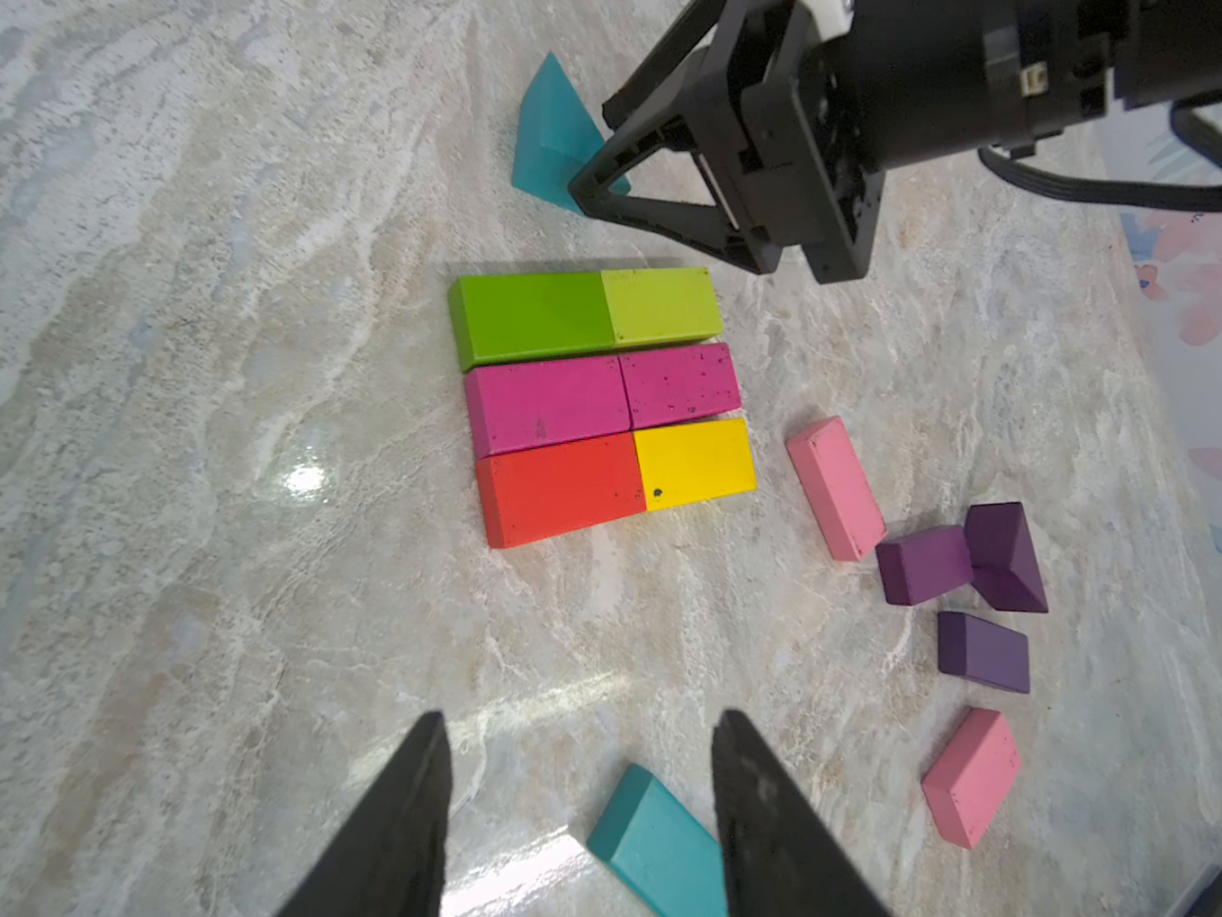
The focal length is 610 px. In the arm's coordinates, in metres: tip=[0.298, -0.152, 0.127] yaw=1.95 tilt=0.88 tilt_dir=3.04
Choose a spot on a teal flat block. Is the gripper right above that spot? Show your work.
Teal flat block: at (655, 842)
Spot straight below the gripper: (409, 656)
Error right in the image ~ 0.083 m
Error up in the image ~ -0.058 m
Image right, in the arm's axes = (cos(yaw), sin(yaw)) = (cos(1.95), sin(1.95)) = (-0.370, 0.929)
Image up, in the arm's axes = (-sin(yaw), cos(yaw)) = (-0.929, -0.370)
Move = error right * image right + error up * image up = 0.083 * (-0.370, 0.929) + (-0.058) * (-0.929, -0.370) = (0.023, 0.099) m
New position = tip + move = (0.298, -0.152) + (0.023, 0.099) = (0.321, -0.053) m
Length of the move = sqrt(0.023**2 + 0.099**2) = 0.102 m
Lined up (within 0.02 m)? 0.102 >= 0.02, so no
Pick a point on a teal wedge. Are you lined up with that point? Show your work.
Teal wedge: at (551, 132)
Spot straight below the gripper: (409, 656)
Error right in the image ~ 0.033 m
Error up in the image ~ 0.176 m
Image right, in the arm's axes = (cos(yaw), sin(yaw)) = (cos(1.95), sin(1.95)) = (-0.370, 0.929)
Image up, in the arm's axes = (-sin(yaw), cos(yaw)) = (-0.929, -0.370)
Move = error right * image right + error up * image up = 0.033 * (-0.370, 0.929) + 0.176 * (-0.929, -0.370) = (-0.176, -0.034) m
New position = tip + move = (0.298, -0.152) + (-0.176, -0.034) = (0.122, -0.186) m
Length of the move = sqrt((-0.176)**2 + (-0.034)**2) = 0.179 m
Lined up (within 0.02 m)? 0.179 >= 0.02, so no
